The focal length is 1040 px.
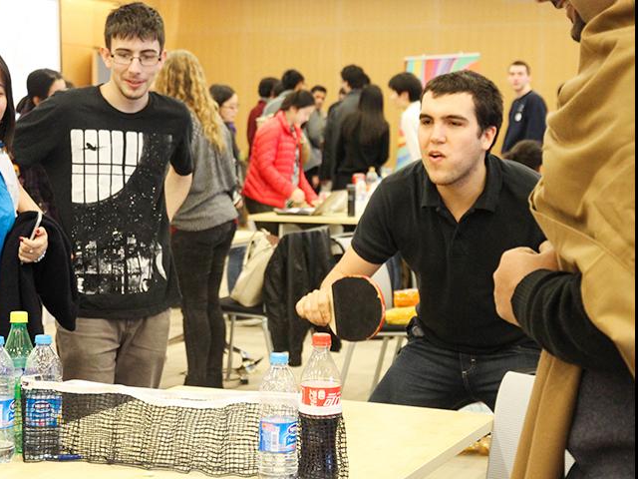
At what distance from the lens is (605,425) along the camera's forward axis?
1.45 metres

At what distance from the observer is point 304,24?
15.2m

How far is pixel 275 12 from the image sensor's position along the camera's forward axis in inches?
605

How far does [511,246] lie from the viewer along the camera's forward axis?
341cm

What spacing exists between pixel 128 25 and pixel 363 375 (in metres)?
3.57

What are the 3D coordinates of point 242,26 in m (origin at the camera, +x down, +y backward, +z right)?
(-3.21, -15.61, -1.15)

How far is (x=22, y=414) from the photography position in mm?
2221

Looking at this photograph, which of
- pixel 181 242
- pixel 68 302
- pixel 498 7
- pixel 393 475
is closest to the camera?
pixel 393 475

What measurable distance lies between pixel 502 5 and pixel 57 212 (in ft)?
37.3

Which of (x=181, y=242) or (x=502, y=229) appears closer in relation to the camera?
(x=502, y=229)

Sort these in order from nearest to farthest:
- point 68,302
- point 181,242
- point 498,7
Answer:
point 68,302 < point 181,242 < point 498,7

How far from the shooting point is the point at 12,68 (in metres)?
11.4

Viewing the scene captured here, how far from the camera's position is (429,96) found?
11.6 ft

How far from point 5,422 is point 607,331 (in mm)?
1466

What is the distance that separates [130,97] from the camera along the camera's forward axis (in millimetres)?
3514

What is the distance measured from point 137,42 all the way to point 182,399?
1653 mm

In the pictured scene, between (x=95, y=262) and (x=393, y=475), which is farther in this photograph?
(x=95, y=262)

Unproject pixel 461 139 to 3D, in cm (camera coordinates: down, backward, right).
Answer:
(-33, -347, 47)

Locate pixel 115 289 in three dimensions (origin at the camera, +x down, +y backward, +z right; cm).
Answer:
(17, -355, -70)

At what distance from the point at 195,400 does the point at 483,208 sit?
1.50 m

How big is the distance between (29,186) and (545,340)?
9.17ft

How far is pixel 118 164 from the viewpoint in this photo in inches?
139

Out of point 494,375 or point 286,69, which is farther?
point 286,69
